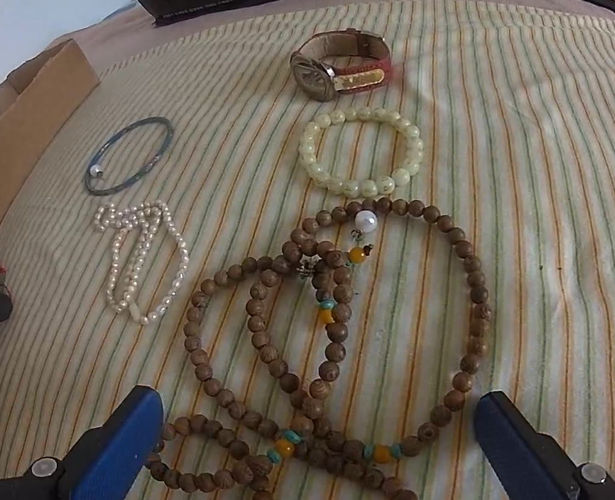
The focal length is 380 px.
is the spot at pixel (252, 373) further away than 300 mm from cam no
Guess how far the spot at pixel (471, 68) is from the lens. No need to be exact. 20 cm
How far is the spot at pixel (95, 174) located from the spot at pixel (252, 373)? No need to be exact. 19 cm
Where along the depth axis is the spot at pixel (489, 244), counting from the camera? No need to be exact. 13 cm
